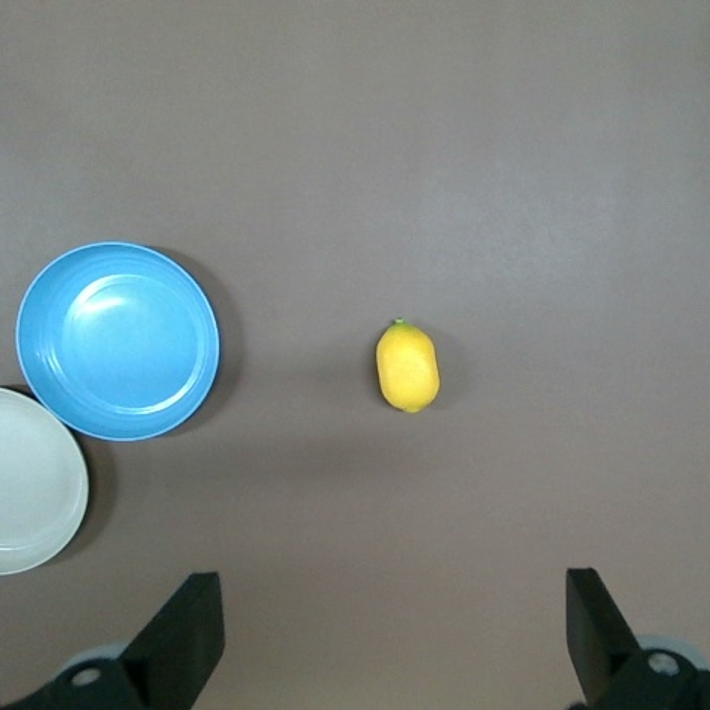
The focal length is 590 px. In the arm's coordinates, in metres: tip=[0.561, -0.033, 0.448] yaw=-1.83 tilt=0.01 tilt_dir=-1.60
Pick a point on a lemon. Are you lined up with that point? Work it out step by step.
Lemon: pixel (408, 376)
Where the gripper would land: (412, 382)
Gap right in the picture ≈ -0.003 m
Gap up in the picture ≈ 0.005 m
Picture right, in the arm's axes = (cos(yaw), sin(yaw)) = (cos(-1.83), sin(-1.83)) = (-0.256, -0.967)
Picture up, in the arm's axes = (-sin(yaw), cos(yaw)) = (0.967, -0.256)
Move = gap right · picture right + gap up · picture up = -0.003 · (-0.256, -0.967) + 0.005 · (0.967, -0.256) = (0.006, 0.002) m
Target = tip + move = (0.561, -0.033) + (0.006, 0.002) = (0.567, -0.031) m
Length of the move = √(0.006² + 0.002²) = 0.006 m
Lined up (within 0.02 m)? 0.006 < 0.02, so yes
